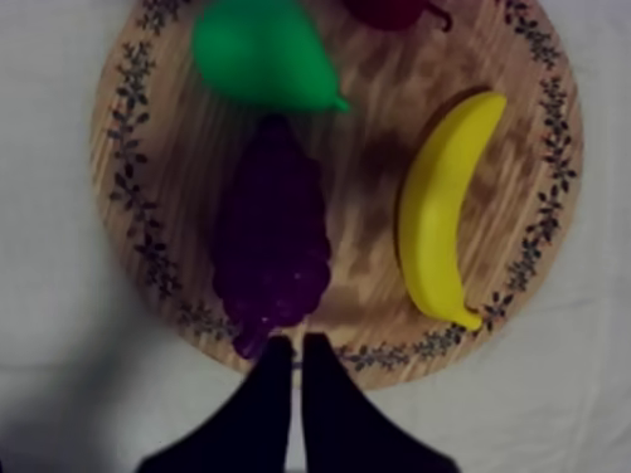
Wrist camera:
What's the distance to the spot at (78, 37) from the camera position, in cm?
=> Roughly 24.5 centimeters.
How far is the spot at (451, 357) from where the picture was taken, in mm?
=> Around 302 millimeters.
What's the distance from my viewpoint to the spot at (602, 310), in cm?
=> Looks like 32.3 centimeters.
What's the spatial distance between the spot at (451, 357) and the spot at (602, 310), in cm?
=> Close to 13.4 centimeters.
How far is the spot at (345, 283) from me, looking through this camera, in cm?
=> The depth is 28.5 centimeters.
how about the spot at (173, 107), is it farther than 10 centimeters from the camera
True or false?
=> True.
